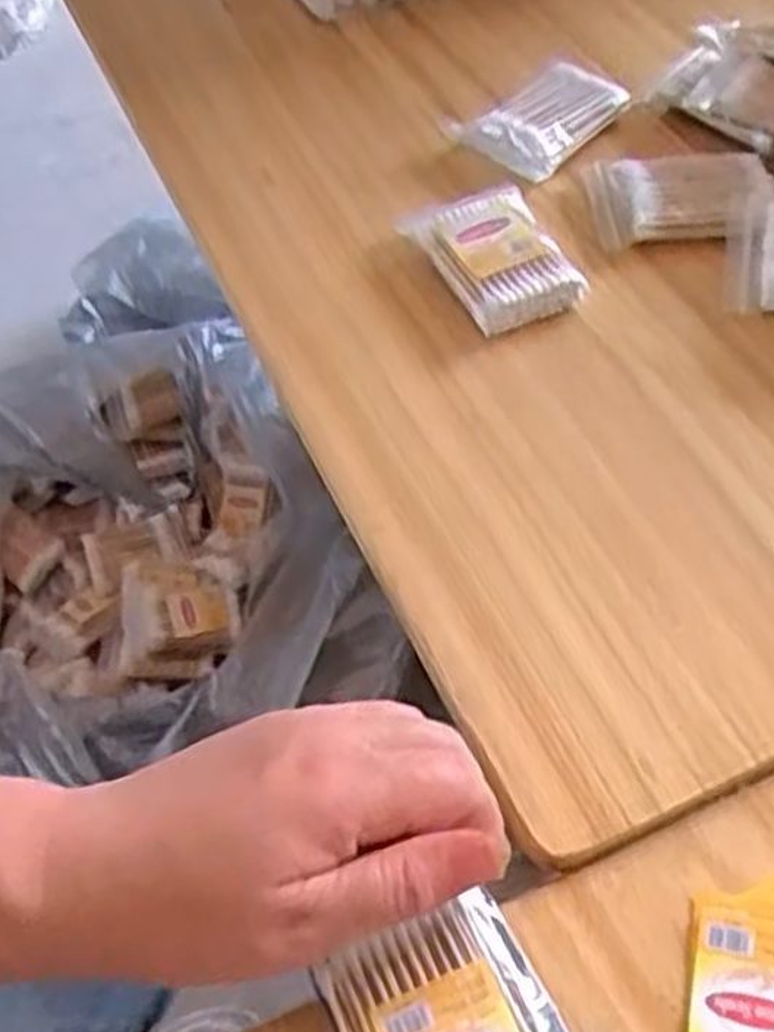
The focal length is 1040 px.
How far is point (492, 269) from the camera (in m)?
0.49
